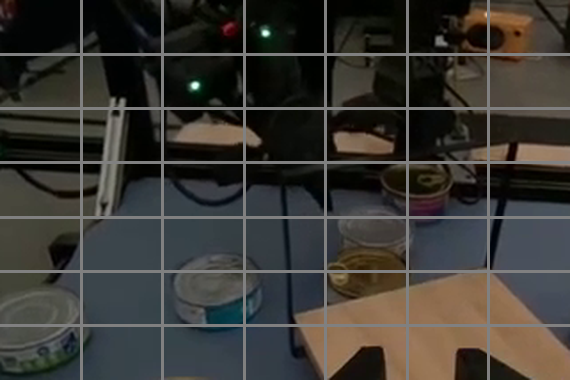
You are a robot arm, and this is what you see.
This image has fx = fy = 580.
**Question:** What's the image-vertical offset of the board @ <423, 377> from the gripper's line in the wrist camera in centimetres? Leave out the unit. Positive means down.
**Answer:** 17.2

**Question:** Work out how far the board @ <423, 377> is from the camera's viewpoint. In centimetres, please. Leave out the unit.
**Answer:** 43.9

